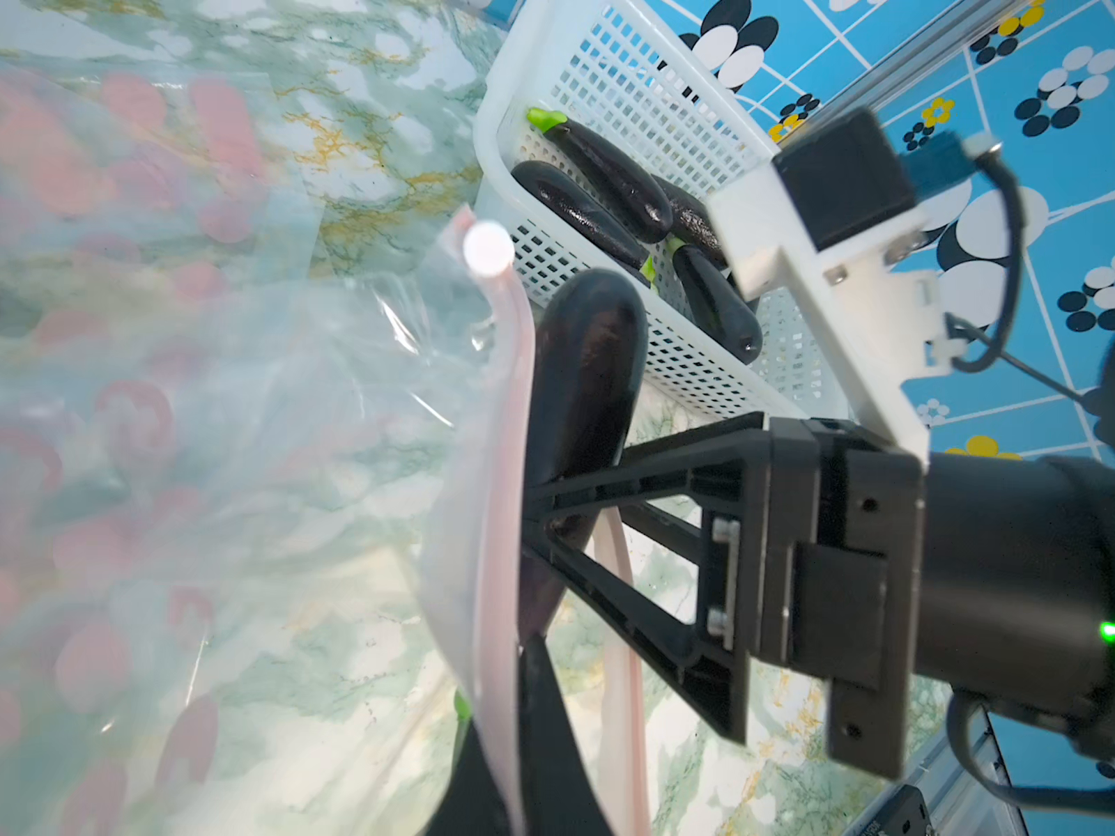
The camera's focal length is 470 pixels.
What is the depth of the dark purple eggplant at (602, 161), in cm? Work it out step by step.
Physical size ~ 14.4 cm
Edge pixels: (556, 111), (668, 233)
Apparent size = sqrt((668 - 556)**2 + (233 - 111)**2) = 166 px
Depth = focal length * physical size / apparent size = 470 * 14.4 / 166 = 40.8 cm
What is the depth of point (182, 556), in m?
0.220
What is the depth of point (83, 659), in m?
0.195
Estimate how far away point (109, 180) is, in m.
0.247
